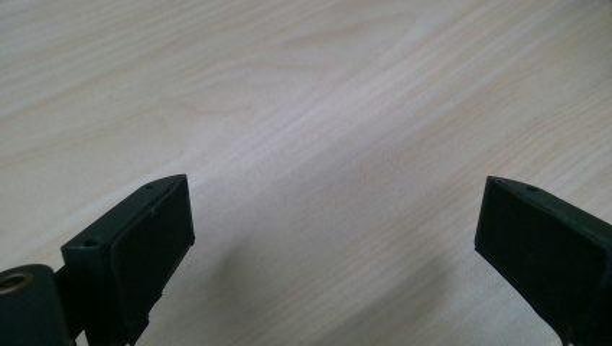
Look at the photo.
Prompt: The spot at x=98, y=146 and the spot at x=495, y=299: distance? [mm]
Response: That's roughly 162 mm.

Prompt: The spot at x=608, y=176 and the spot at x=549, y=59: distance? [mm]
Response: That's roughly 58 mm.

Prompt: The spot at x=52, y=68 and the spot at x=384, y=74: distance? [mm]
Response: That's roughly 156 mm.

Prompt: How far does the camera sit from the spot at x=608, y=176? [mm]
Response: Somewhere near 119 mm.

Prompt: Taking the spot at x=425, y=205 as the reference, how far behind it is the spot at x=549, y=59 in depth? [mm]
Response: Just about 25 mm.

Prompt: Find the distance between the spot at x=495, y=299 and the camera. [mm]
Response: It's 105 mm away.

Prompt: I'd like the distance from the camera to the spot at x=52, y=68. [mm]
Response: Somewhere near 147 mm.

